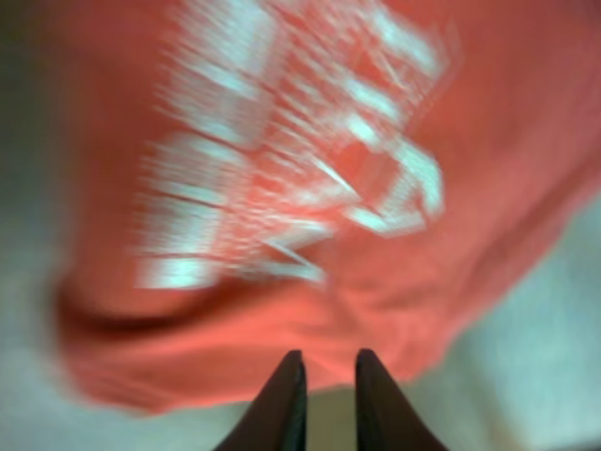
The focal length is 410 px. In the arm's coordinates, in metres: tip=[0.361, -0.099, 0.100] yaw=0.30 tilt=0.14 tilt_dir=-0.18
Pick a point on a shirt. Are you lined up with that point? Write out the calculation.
Shirt: pixel (346, 188)
Spot straight below the gripper: (304, 188)
Gap right in the image ≈ 0.020 m
Gap up in the image ≈ -0.001 m
Image right, in the arm's axes = (cos(yaw), sin(yaw)) = (cos(0.30), sin(0.30)) = (0.955, 0.296)
Image up, in the arm's axes = (-sin(yaw), cos(yaw)) = (-0.296, 0.955)
Move = gap right × image right + gap up × image up = 0.020 × (0.955, 0.296) + (-0.001) × (-0.296, 0.955) = (0.019, 0.005) m
Target = tip + move = (0.361, -0.099) + (0.019, 0.005) = (0.380, -0.094) m
Length of the move = √(0.019² + 0.005²) = 0.01965 m
Lined up (within 0.02 m)? 0.01965 < 0.02, so yes
